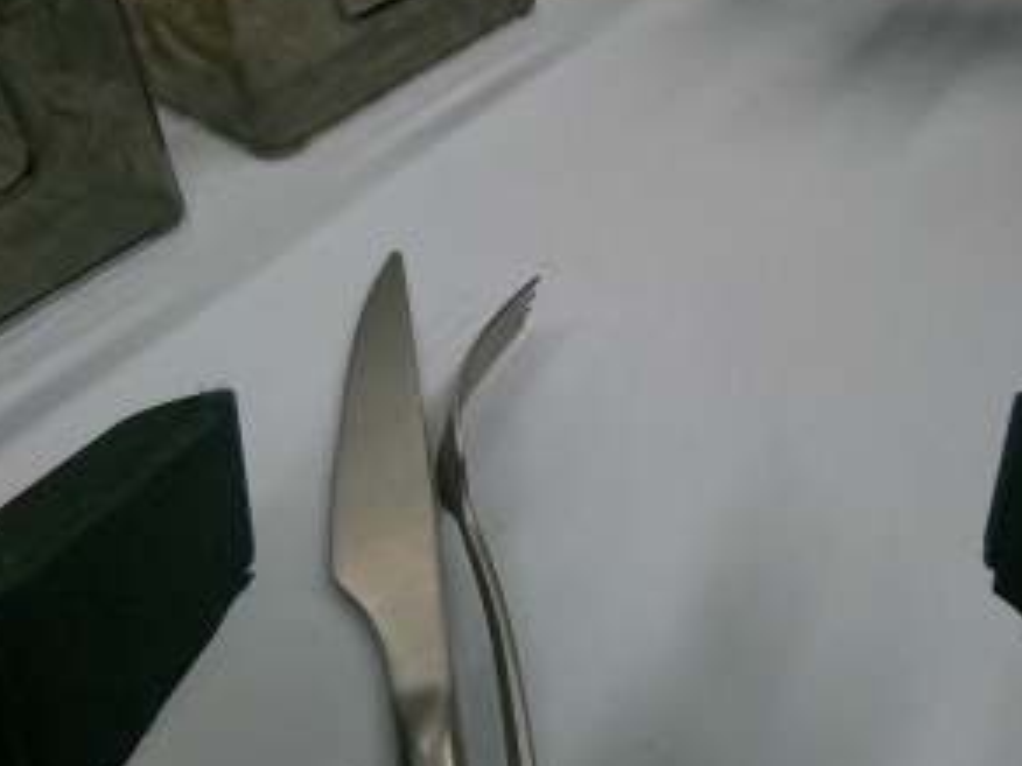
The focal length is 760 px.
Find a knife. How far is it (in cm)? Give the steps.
Pixel: (386, 554)
Endpoints: (333, 530), (437, 518)
Size in pixels = sqrt((437 - 333)**2 + (530 - 518)**2) = 105 px
Real size ~ 2.1 cm
Distance from the camera = focal length * real size / size in pixels = 760 * 2.1 / 105 = 15.2 cm
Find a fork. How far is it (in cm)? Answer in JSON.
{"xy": [502, 330], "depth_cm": 18.6}
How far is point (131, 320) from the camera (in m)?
0.191
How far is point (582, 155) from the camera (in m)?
0.253
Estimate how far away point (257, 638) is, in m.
0.141
